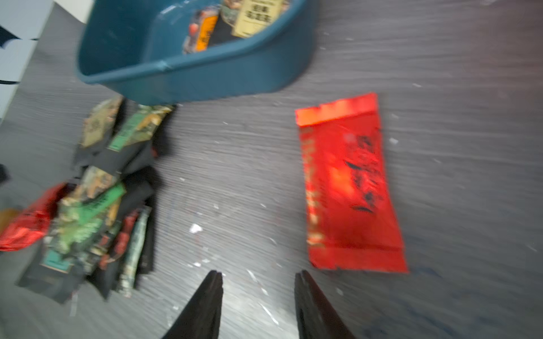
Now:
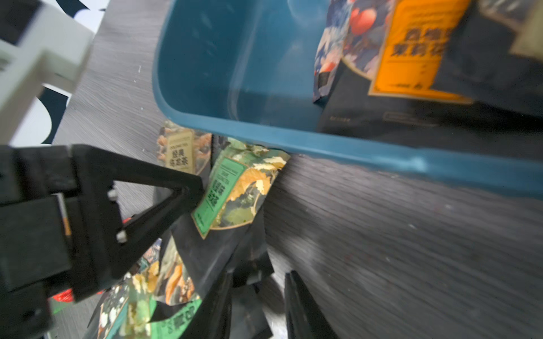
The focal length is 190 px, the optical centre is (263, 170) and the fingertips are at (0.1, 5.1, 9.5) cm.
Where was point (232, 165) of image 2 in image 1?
[139, 116]
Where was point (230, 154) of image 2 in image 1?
[140, 111]
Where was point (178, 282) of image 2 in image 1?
[97, 185]
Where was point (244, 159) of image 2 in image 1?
[147, 112]
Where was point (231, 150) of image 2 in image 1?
[141, 110]
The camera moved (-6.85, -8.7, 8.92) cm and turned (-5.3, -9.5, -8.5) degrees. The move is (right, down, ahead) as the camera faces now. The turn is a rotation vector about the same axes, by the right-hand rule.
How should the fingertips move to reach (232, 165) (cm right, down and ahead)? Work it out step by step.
Match in image 1: (139, 116)
Lens distortion: small
With the camera's turn undone = (139, 116) rotated by (5.3, 9.5, 8.5) degrees = (186, 87)
Disparity in y = 87 − 165 = -78 px
Pixels from centre = 87 − 170 = -83 px
Depth = (focal length × move down − pixels from centre × move ahead) / disparity = (190 × (-8.7) − (-83) × 8.92) / (-78) = (-1653 − (-740.36)) / (-78) = -912.64 / (-78) = 11.7 cm
Right of the camera = (x − centre x) × depth / focal length = (232 − 263) × 11.7 / 190 = -1.9 cm
Down from the camera = (y − centre y) × depth / focal length = (165 − 170) × 11.7 / 190 = -0.3 cm
Offset = (right, down, depth) − fingertips = (-1.9, -0.3, 11.7) − (0.1, 5.1, 9.5) = (-2.0, -5.4, 2.2) cm
Between the fingers? no
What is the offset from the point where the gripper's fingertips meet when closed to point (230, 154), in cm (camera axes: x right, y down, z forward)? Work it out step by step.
Match in image 1: (140, 111)
Lens distortion: small
With the camera's turn undone = (140, 111) rotated by (5.3, 9.5, 8.5) degrees = (188, 82)
Disparity in y = 82 − 154 = -72 px
Pixels from centre = 82 − 170 = -88 px
Depth = (focal length × move down − pixels from centre × move ahead) / disparity = (190 × (-8.7) − (-88) × 8.92) / (-72) = (-1653 − (-784.96)) / (-72) = -868.04 / (-72) = 12.1 cm
Right of the camera = (x − centre x) × depth / focal length = (230 − 263) × 12.1 / 190 = -2.1 cm
Down from the camera = (y − centre y) × depth / focal length = (154 − 170) × 12.1 / 190 = -1.0 cm
Offset = (right, down, depth) − fingertips = (-2.1, -1.0, 12.1) − (0.1, 5.1, 9.5) = (-2.2, -6.1, 2.6) cm
Between the fingers? no
